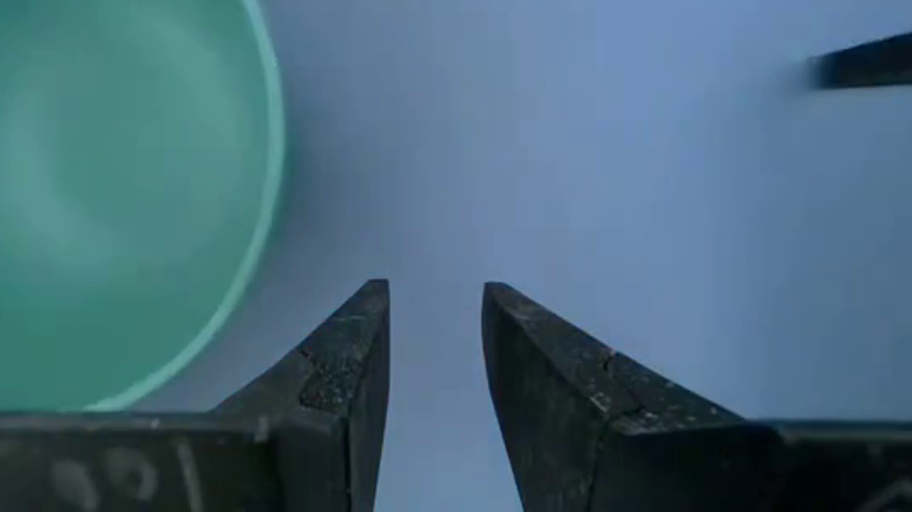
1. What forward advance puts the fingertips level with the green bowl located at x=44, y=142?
10.7 centimeters
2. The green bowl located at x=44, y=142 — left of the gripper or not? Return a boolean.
True
